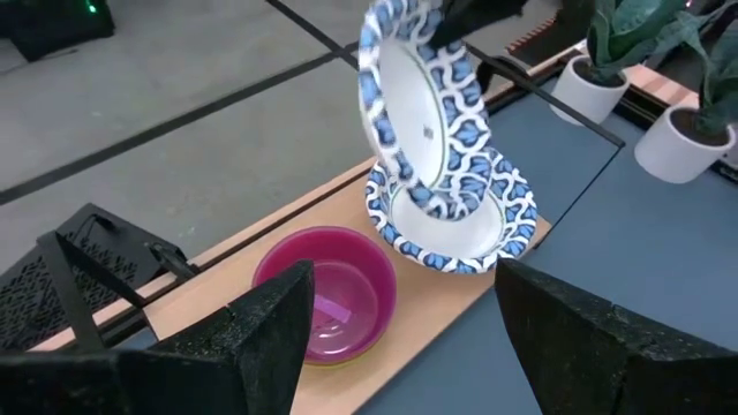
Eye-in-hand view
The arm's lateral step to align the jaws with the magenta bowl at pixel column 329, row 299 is 5cm to the left.
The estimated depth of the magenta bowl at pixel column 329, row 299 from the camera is 34cm.
